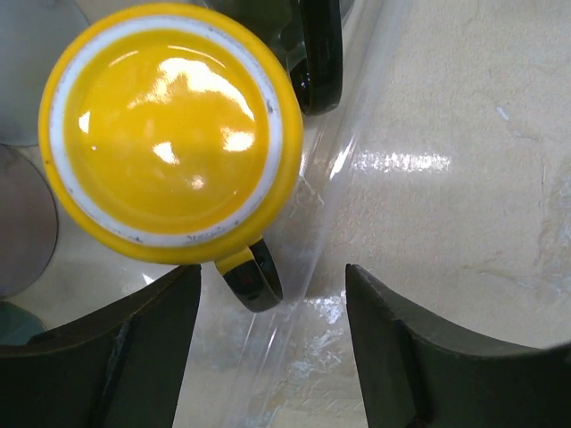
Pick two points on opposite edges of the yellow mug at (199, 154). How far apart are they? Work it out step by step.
True span ~ 7.9 cm
Opposite edges: (38, 132), (298, 168)
Span in pixels = sqrt((298 - 38)**2 + (168 - 132)**2) = 262 px
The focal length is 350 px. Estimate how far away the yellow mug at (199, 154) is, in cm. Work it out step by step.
Distance = focal length * true span / span in pixels = 350 * 7.9 / 262 = 10.6 cm
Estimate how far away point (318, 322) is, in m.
0.200
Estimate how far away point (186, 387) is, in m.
0.201
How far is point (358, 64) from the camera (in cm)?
18.8
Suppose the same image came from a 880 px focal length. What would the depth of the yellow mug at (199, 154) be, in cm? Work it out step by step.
Distance = focal length * true span / span in pixels = 880 * 7.9 / 262 = 26.5 cm
